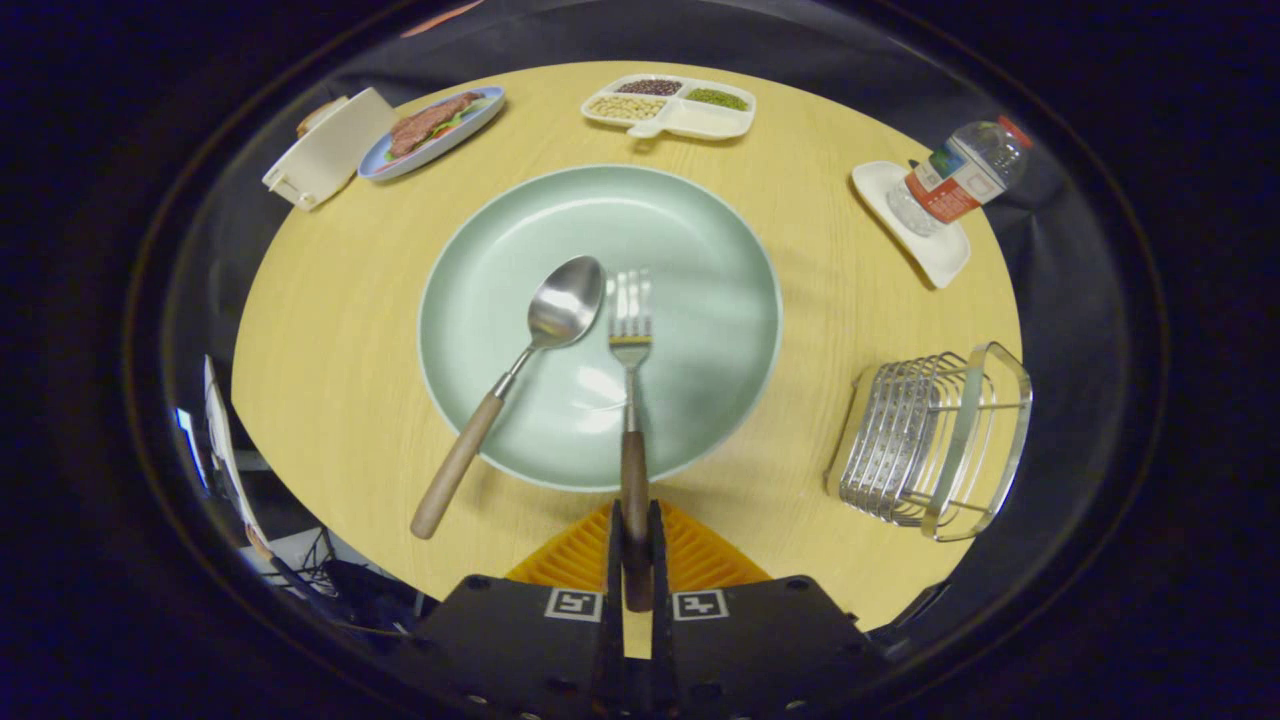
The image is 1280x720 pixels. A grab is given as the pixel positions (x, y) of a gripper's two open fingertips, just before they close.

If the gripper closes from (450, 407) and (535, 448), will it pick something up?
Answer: Yes

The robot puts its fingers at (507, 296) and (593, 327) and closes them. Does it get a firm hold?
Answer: No

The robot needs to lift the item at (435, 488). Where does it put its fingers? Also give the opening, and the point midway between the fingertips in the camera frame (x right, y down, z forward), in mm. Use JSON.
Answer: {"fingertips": [[461, 425], [509, 455]], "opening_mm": 35, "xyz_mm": [-89, 47, 154]}

